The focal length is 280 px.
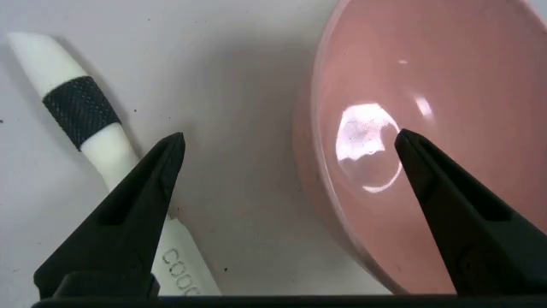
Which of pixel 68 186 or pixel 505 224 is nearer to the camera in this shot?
pixel 505 224

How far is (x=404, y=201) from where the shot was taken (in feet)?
0.582

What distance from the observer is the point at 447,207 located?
0.093 meters

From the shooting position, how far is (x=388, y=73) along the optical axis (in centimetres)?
17.3

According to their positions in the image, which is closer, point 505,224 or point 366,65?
point 505,224

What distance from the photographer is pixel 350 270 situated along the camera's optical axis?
17.7 cm

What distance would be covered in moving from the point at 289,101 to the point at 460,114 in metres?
0.107

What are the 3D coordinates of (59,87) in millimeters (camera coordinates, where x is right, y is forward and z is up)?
(-103, 135, 34)

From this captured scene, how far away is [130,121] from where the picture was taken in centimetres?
15.5

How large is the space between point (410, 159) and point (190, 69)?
13.1 cm

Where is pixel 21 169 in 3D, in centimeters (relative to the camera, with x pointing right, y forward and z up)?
(-12.4, 13.8, -0.6)

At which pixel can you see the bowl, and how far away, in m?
(444, 77), 0.168 m

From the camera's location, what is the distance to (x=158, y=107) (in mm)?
160

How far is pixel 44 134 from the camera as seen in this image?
0.142 m

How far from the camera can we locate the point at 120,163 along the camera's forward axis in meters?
0.140

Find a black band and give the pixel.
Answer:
(81, 111)

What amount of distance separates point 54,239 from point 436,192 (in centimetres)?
17.3

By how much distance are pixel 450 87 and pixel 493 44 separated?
3.0 centimetres
